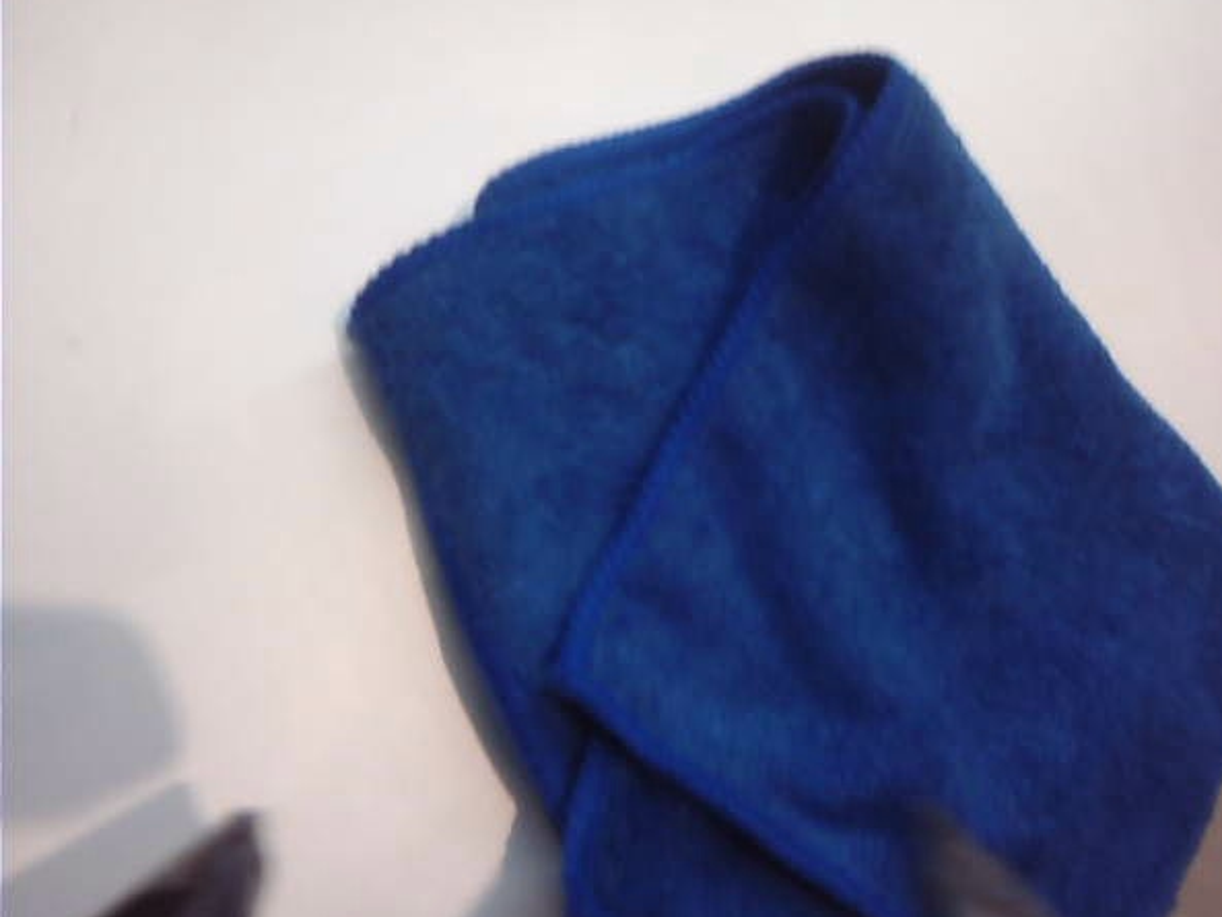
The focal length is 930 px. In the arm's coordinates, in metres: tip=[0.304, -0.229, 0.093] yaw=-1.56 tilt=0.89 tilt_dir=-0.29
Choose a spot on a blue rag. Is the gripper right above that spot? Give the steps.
Blue rag: at (821, 538)
Going straight down, the gripper lands at: (474, 818)
Gap right in the image: about 0.058 m
Gap up in the image: about 0.050 m
Image right, in the arm's axes = (cos(yaw), sin(yaw)) = (cos(-1.56), sin(-1.56)) = (0.011, -1.000)
Image up, in the arm's axes = (-sin(yaw), cos(yaw)) = (1.000, 0.011)
Move = gap right * image right + gap up * image up = 0.058 * (0.011, -1.000) + 0.050 * (1.000, 0.011) = (0.051, -0.057) m
Target = tip + move = (0.304, -0.229) + (0.051, -0.057) = (0.355, -0.286) m
Distance to move = sqrt(0.051^2 + (-0.057)^2) = 0.076 m
Lined up (within 0.02 m)? 0.076 >= 0.02, so no
